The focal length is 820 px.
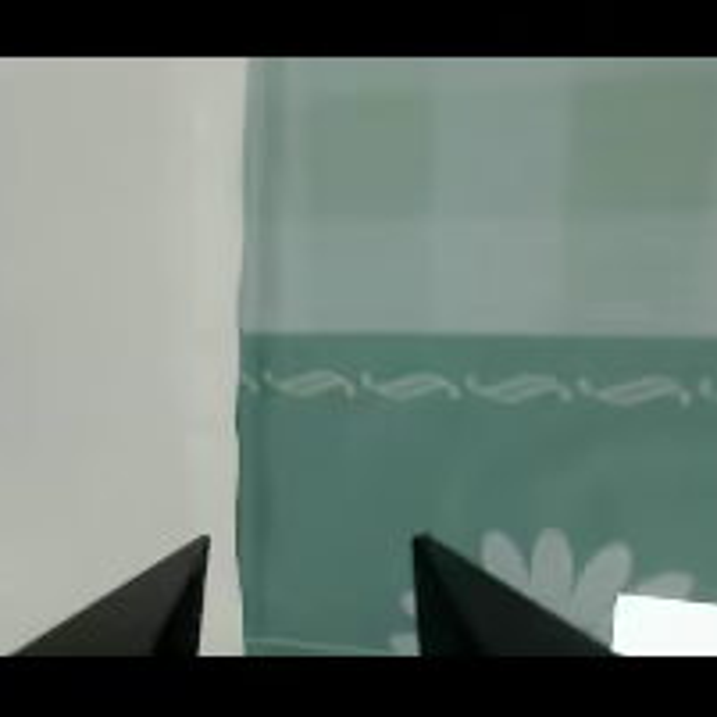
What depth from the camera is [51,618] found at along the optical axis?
343 mm

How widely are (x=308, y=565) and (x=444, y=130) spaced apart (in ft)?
0.543

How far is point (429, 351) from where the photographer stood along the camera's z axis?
28.0 cm

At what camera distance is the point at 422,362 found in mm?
281

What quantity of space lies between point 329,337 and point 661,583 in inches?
5.62

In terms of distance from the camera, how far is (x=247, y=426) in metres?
0.301

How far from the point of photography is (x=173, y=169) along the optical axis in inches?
11.03

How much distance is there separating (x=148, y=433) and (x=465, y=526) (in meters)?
0.125

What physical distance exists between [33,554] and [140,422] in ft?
0.276

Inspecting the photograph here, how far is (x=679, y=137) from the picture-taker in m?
0.249

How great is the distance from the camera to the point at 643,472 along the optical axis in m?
0.278

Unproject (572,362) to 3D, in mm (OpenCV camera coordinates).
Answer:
(69, 1, 272)

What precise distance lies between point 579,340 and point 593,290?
0.054ft

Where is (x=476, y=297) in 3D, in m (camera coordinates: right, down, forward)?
(0.038, -0.020, 0.272)

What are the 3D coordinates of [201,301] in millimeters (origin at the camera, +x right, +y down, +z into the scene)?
(-56, -20, 291)

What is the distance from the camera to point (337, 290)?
0.281m

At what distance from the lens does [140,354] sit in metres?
0.302

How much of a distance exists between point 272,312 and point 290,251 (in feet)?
0.074
